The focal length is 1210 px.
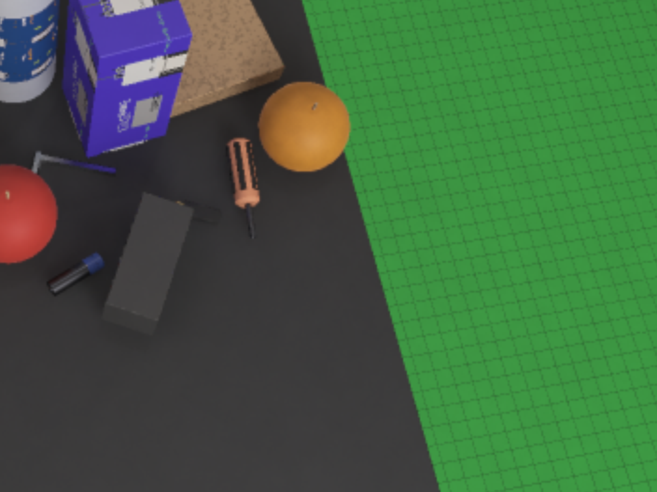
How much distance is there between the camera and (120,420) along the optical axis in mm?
976

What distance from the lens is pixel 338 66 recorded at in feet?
7.318

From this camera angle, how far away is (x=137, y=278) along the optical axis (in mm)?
969

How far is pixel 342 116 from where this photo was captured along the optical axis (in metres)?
1.043

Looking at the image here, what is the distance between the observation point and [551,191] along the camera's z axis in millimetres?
2245

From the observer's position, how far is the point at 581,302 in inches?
86.00

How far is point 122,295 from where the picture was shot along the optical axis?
962 millimetres

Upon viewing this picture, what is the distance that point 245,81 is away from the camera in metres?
1.079
